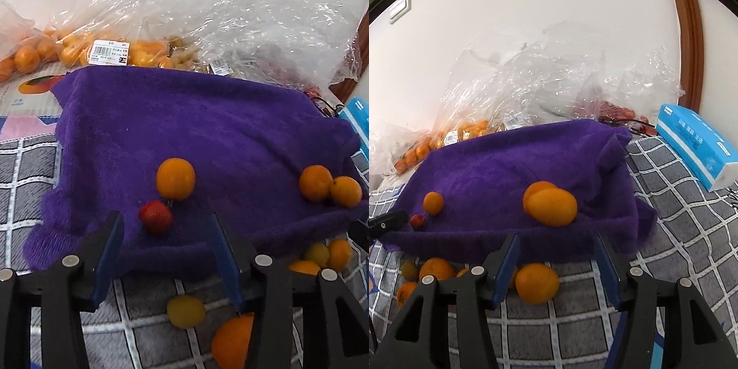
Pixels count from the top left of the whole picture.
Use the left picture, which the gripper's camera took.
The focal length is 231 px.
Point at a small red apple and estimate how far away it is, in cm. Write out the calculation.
Pixel: (155, 217)
Endpoints: (148, 202), (164, 232)
Span in the image = √((164 − 148)² + (232 − 202)²) = 34 px
Actual span ≈ 2.4 cm
Depth = focal length × actual span / span in the image = 231 × 2.4 / 34 = 16.3 cm
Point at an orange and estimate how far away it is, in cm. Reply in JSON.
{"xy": [175, 179], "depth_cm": 17.1}
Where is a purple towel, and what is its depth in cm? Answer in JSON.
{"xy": [189, 122], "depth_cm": 25.5}
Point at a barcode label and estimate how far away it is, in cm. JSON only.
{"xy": [109, 54], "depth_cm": 27.9}
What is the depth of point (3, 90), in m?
0.235
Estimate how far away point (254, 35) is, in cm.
27.8
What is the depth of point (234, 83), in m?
0.286
